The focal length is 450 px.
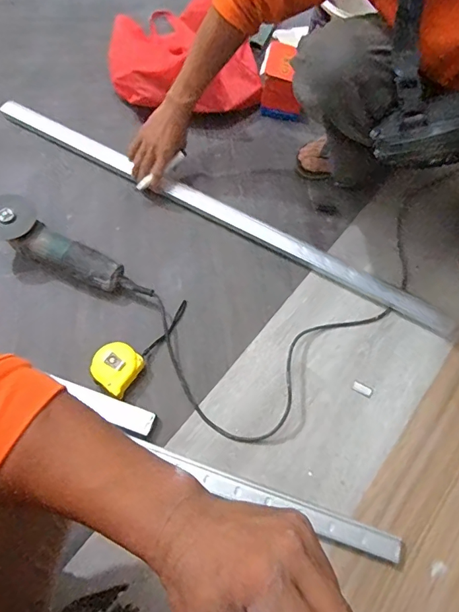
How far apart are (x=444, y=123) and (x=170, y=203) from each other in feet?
1.754

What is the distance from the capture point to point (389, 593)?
0.658 metres

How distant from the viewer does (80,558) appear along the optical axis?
66.1 centimetres

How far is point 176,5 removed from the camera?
48.75 inches

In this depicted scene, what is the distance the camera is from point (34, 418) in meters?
0.308

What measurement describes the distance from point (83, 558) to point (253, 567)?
1.759ft

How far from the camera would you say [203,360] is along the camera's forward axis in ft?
2.647

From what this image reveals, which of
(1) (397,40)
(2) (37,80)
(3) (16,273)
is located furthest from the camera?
(2) (37,80)

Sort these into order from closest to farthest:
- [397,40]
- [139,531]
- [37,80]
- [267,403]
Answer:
[139,531], [397,40], [267,403], [37,80]

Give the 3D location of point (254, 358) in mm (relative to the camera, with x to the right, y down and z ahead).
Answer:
(46, 95, 812)

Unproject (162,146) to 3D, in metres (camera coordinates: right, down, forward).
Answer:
(-0.130, -0.308, 0.874)

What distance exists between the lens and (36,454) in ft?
0.984

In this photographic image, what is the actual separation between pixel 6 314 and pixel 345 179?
75.0cm

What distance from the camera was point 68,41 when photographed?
3.994 feet

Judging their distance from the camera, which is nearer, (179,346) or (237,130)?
(179,346)

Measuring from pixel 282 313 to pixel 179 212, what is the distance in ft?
1.002

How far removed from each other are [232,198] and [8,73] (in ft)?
2.292

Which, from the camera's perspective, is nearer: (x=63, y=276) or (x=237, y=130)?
(x=63, y=276)

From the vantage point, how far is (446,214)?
0.949 m

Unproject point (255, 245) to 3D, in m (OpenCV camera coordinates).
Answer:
(0.053, -0.124, 0.912)

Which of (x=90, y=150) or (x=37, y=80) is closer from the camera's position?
(x=90, y=150)

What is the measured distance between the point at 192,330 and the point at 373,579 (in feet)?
1.629

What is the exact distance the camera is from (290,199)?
0.972 metres
